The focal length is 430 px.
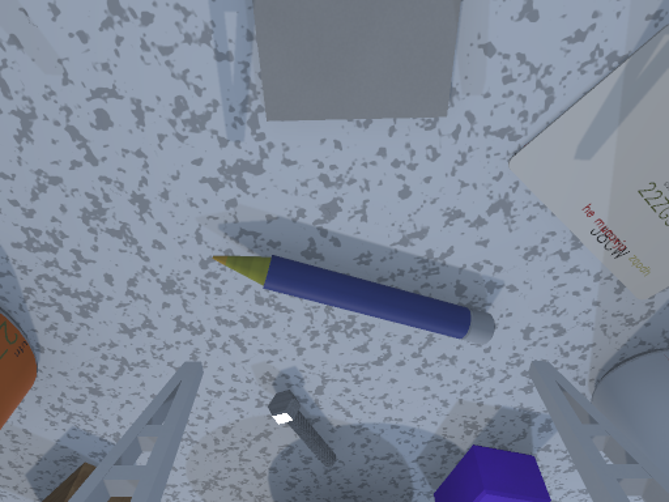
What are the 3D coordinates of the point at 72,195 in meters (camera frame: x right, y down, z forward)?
(-0.089, -0.019, 0.144)

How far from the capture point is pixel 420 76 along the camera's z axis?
0.117 m

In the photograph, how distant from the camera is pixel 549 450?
0.224 m

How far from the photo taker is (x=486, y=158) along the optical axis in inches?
5.28

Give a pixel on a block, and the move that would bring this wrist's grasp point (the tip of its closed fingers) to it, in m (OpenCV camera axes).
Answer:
(494, 479), offset (0.068, 0.076, 0.077)

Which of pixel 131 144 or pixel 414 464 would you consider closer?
pixel 131 144

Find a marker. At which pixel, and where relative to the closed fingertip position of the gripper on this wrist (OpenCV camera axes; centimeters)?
(363, 297), offset (0.1, -1.9, 2.2)

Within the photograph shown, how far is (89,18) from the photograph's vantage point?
0.114 m

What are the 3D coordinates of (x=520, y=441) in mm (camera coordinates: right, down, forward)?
(96, 98, 220)

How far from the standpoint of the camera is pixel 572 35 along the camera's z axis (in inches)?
4.49

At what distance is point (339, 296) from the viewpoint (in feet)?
0.496

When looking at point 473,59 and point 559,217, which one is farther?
point 559,217

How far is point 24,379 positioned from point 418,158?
18.3 cm

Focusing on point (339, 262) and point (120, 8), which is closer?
point (120, 8)

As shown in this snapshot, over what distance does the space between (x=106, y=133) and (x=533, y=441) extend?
0.775ft

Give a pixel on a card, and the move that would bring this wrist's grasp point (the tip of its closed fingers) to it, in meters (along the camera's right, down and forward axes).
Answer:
[613,169], offset (0.078, -0.061, 0.004)

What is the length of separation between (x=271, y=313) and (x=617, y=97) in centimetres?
13.7

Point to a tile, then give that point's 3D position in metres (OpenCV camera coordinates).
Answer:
[356, 58], at (0.006, -0.052, 0.115)

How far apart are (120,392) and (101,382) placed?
1.0cm

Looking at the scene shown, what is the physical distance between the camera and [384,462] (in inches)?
9.21

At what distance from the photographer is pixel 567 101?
0.124 meters

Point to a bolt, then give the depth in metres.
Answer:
(289, 412), 0.191 metres
